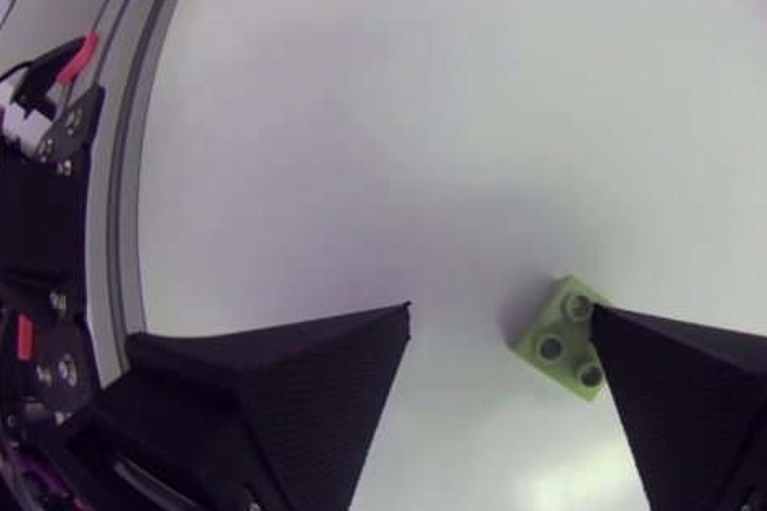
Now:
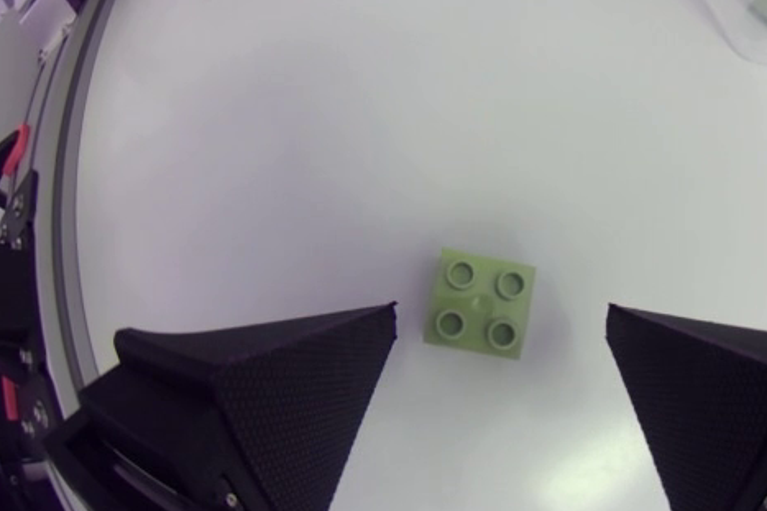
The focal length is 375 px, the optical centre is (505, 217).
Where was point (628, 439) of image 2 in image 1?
hidden
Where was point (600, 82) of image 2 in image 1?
[740, 138]
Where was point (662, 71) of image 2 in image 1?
out of view
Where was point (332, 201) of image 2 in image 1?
[493, 200]
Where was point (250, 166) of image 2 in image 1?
[395, 139]
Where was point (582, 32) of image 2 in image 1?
[728, 82]
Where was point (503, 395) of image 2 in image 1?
hidden
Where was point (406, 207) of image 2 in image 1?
[570, 224]
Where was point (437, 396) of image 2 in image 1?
[567, 410]
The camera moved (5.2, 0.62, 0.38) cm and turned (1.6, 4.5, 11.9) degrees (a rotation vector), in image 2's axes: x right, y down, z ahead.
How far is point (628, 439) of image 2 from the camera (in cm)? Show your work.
In image 1: hidden, so can't triangulate
Estimated depth ≈ 12.3 cm
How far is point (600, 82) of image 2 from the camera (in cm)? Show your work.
In image 1: (740, 138)
Lens distortion: too large to triangulate
Estimated depth ≈ 17.0 cm
